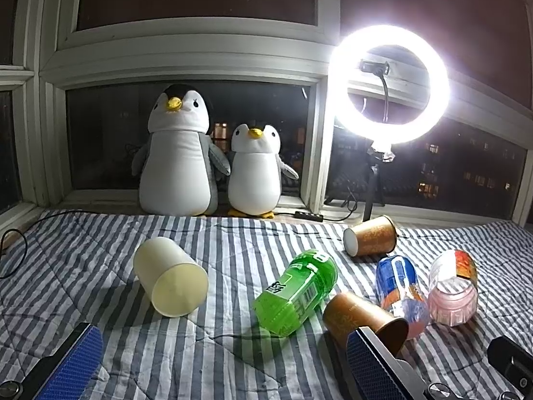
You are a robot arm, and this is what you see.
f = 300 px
Measure the width of the white cup near column 171, row 278 from the image. (Unit: cm) Number only.
=> 6.8
What would the white cup near column 171, row 278 measure tip to tip? (Unit: cm) Number only.
=> 11.1
In terms of depth, which comes first from the camera: the gold cup near column 374, row 236 or the white cup near column 171, row 278?
=> white cup
